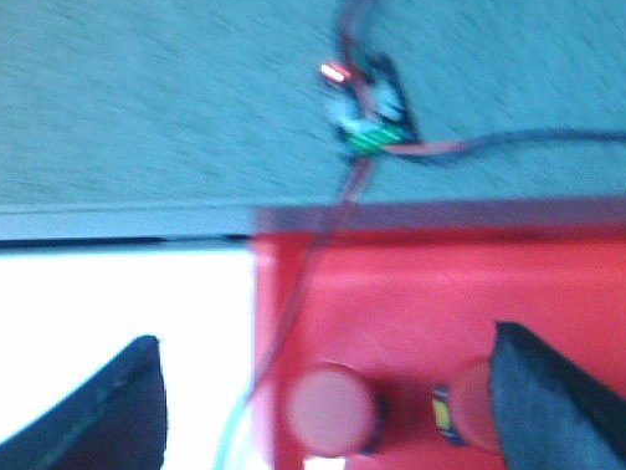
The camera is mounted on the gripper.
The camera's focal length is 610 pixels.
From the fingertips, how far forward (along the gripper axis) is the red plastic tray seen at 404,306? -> approx. 202 mm
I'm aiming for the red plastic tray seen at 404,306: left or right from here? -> right
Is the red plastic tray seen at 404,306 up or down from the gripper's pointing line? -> down
